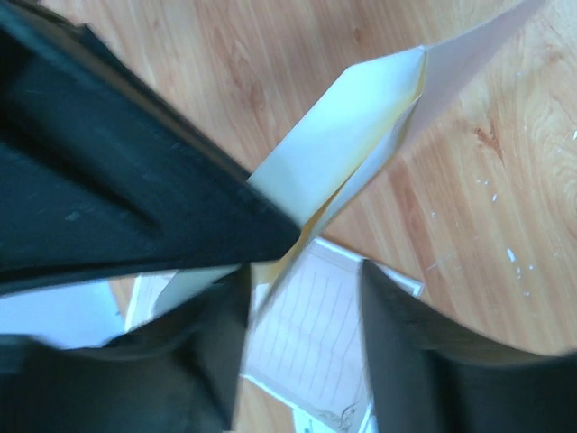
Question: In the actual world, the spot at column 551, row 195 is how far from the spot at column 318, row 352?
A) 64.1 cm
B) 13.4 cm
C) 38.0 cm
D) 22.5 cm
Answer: D

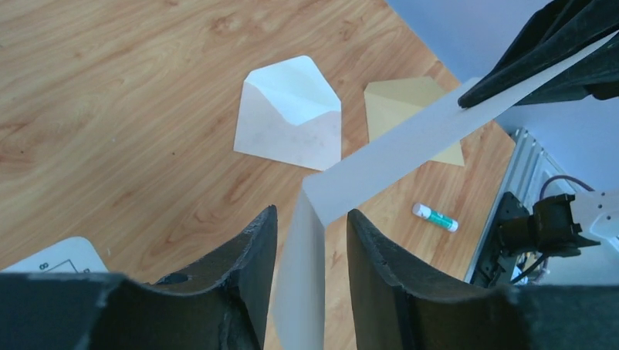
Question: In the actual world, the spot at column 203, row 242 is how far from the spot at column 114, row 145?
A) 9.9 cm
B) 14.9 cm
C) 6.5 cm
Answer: B

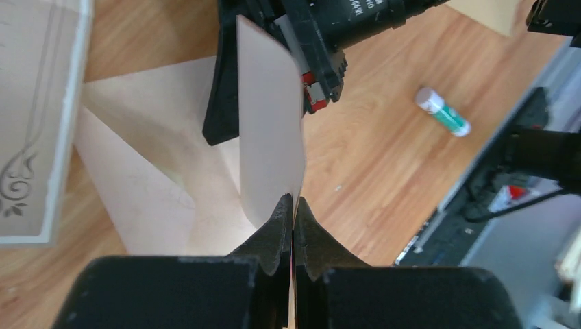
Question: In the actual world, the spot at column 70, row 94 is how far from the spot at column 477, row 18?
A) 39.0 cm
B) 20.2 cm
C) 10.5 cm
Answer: A

